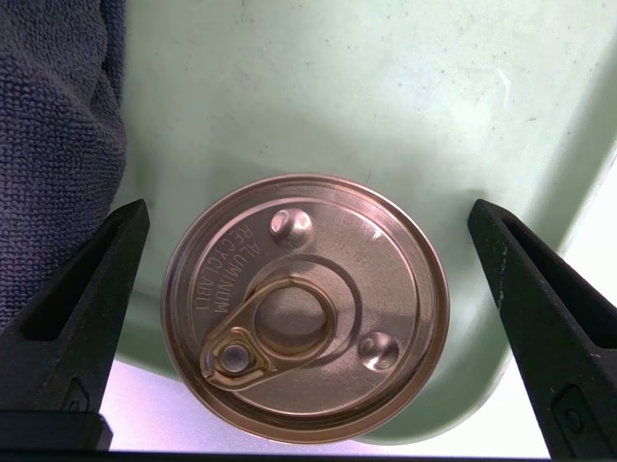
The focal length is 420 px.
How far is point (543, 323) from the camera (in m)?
0.088
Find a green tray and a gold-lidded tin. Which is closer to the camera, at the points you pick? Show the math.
Green tray: at (454, 101), depth ≈ 12.5 cm
Gold-lidded tin: at (306, 302), depth ≈ 10.4 cm
Depths: 10.4 < 12.5
Closer to the camera: gold-lidded tin
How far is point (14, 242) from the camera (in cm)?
8.9
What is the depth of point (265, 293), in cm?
10.2
